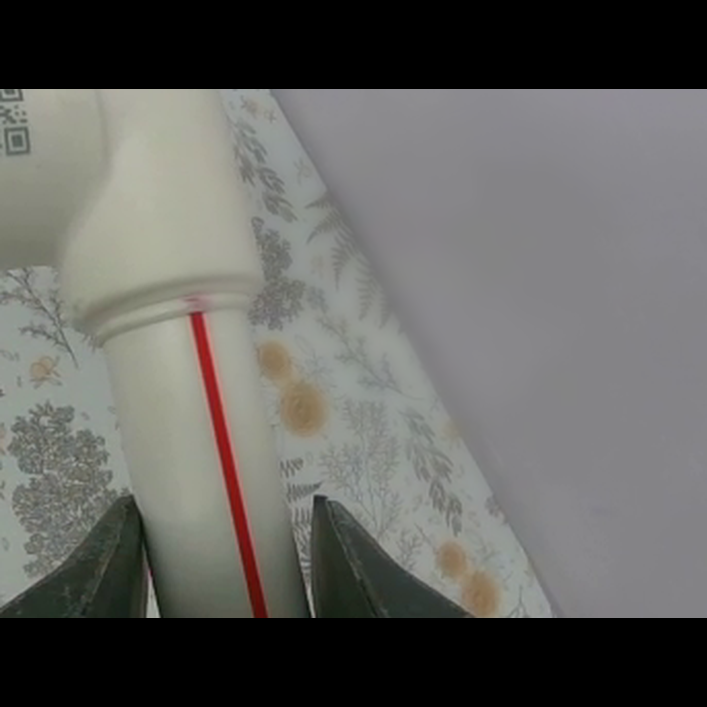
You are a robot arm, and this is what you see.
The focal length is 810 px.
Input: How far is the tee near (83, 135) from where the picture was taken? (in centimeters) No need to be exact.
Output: around 12 centimetres
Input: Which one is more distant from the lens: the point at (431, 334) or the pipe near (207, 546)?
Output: the point at (431, 334)
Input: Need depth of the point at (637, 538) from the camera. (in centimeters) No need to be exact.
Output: around 62 centimetres
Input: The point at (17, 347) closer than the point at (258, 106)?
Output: yes
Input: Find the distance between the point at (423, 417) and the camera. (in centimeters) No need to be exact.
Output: around 66 centimetres
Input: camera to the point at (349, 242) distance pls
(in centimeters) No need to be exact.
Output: around 65 centimetres
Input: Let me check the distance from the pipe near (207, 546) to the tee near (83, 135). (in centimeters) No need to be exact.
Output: around 7 centimetres
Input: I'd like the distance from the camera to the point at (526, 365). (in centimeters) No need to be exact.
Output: around 61 centimetres
